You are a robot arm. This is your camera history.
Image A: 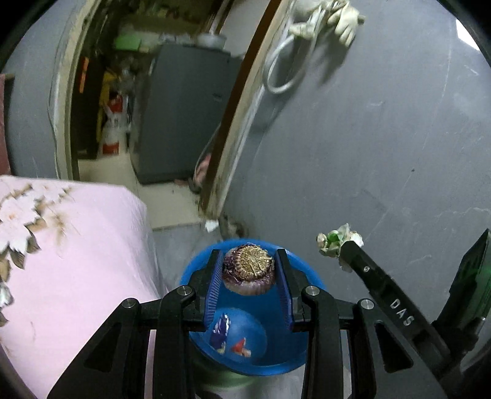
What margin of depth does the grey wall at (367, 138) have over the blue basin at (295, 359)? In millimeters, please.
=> 257 millimeters.
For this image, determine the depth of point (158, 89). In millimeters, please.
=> 721 millimeters.
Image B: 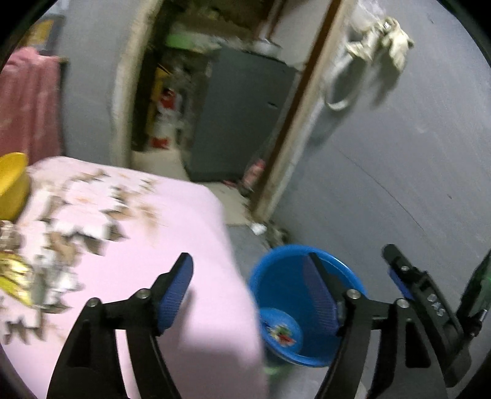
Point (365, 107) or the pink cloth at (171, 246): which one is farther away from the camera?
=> Point (365, 107).
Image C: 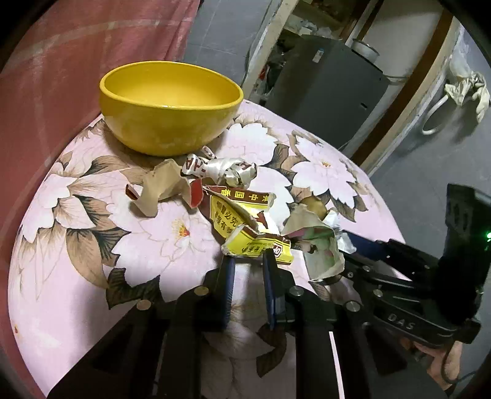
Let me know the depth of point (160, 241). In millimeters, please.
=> 110 millimeters.
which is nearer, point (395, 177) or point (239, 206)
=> Point (239, 206).
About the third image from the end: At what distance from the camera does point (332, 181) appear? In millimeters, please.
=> 578 millimeters.
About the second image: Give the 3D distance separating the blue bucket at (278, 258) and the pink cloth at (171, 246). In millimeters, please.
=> 247 millimeters.
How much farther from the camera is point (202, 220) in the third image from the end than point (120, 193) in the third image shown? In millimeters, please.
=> 884 millimeters.
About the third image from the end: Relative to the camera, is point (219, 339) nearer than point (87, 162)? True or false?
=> True.
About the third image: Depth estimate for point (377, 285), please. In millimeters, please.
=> 99 millimeters.
